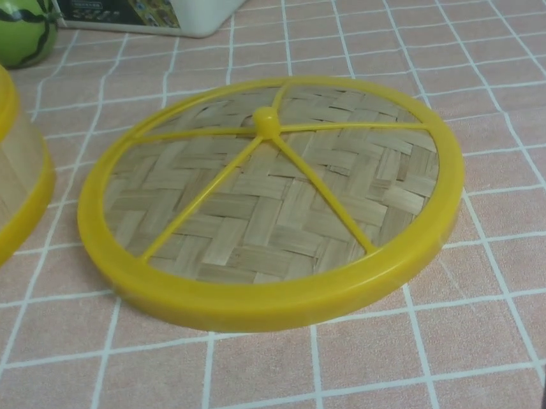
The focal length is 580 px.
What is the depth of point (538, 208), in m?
0.33
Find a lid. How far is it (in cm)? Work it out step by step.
Position in the image: (270, 204)
Opposite edges: (80, 236), (464, 172)
Size in pixels = √((464 - 80)² + (236 - 172)²) = 389 px
Actual size ≈ 21.4 cm
Depth = focal length × actual size / size in pixels = 580 × 21.4 / 389 = 31.9 cm
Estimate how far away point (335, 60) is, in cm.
49.3
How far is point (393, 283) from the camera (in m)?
0.29
